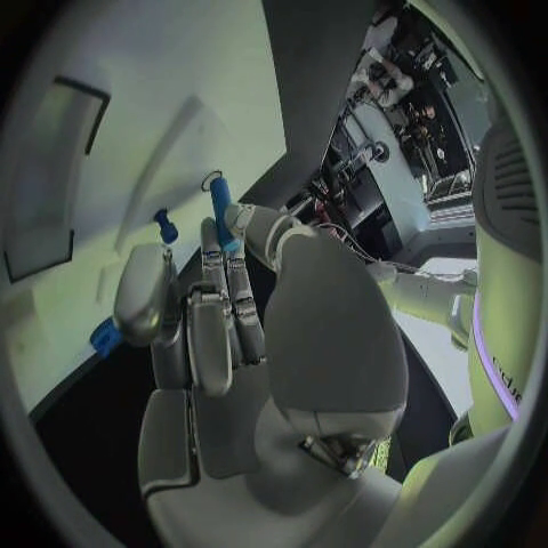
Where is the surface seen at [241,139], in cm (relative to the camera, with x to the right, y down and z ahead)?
(-2.6, -9.4, 11.5)

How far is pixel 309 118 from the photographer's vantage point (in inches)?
6.28

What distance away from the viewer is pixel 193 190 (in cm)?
11.7

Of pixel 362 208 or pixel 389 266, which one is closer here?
pixel 389 266

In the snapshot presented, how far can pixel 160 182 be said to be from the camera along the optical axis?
0.080 m

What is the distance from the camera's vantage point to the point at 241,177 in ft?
0.561

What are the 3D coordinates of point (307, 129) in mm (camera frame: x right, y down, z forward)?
(54, -168, 184)

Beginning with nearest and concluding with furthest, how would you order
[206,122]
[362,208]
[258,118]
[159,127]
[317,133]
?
[159,127]
[206,122]
[258,118]
[317,133]
[362,208]

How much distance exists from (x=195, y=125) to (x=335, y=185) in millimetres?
523

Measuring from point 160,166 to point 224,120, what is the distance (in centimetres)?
5.0

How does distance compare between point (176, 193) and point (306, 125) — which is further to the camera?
point (306, 125)

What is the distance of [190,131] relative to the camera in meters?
0.071

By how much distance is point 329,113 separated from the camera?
0.575 feet

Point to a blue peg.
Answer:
[219, 214]

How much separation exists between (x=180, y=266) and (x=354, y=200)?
4.573ft

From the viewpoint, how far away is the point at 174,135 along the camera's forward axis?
0.064 metres

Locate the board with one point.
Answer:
(137,103)

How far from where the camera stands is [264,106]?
98 mm

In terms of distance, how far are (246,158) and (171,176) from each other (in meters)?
0.085
